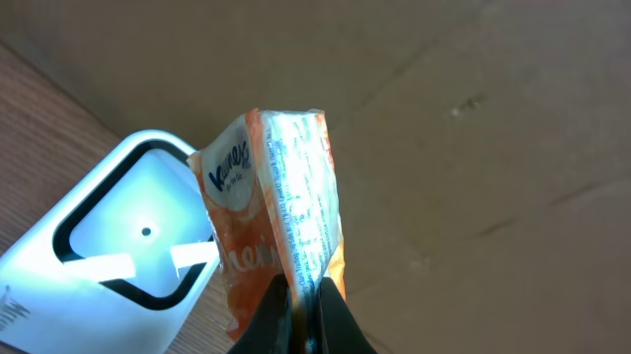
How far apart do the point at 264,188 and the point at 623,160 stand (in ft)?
0.764

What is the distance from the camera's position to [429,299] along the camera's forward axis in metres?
0.315

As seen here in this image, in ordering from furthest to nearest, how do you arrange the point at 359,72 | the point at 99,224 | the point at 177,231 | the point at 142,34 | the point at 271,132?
1. the point at 142,34
2. the point at 359,72
3. the point at 177,231
4. the point at 99,224
5. the point at 271,132

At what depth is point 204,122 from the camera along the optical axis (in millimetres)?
262

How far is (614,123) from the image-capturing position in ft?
0.615

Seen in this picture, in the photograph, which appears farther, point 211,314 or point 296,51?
point 211,314

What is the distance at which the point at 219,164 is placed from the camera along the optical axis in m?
0.098

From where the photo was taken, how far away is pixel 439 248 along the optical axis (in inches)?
10.84

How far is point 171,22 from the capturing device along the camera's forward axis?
0.222 metres

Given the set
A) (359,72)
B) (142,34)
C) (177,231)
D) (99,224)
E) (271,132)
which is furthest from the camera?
(142,34)

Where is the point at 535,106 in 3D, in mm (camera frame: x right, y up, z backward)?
(133, 42, -193)

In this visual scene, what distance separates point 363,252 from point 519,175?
0.145 metres

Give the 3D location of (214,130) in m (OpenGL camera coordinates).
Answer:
(-0.084, 0.039, -0.265)

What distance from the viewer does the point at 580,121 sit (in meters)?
0.192

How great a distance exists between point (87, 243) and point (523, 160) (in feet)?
0.868

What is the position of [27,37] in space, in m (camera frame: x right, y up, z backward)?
(-0.238, 0.115, -0.259)

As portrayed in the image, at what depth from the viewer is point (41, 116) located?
0.243 m

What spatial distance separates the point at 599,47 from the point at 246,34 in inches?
8.00

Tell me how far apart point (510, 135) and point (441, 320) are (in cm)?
21.3

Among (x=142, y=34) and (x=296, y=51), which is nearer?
(x=296, y=51)

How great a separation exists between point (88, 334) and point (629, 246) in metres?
0.348

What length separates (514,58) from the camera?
0.182 meters
